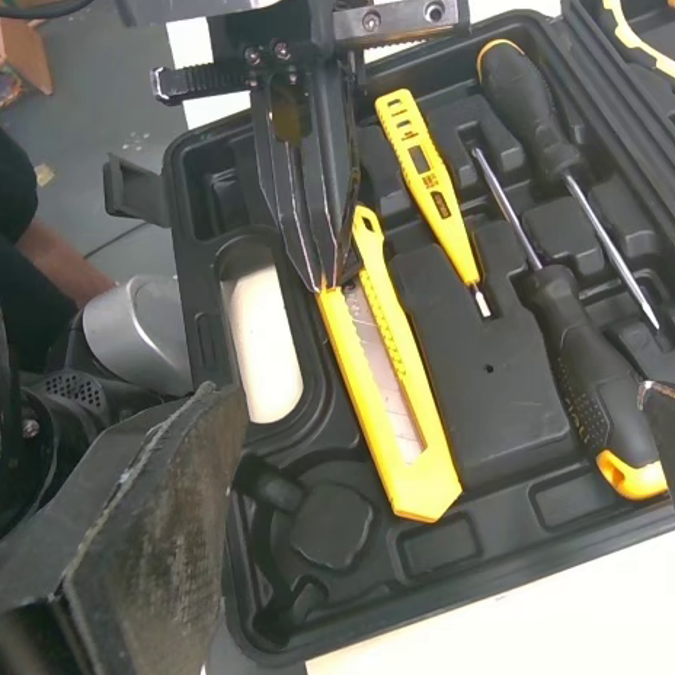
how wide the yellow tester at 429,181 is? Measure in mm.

Maybe 16mm.

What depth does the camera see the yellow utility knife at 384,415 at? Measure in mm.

Maybe 197mm.

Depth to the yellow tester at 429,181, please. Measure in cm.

The camera is 23.8cm from the yellow tester at 429,181.

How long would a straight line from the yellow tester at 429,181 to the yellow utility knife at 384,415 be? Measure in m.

Somewhere around 0.102m.

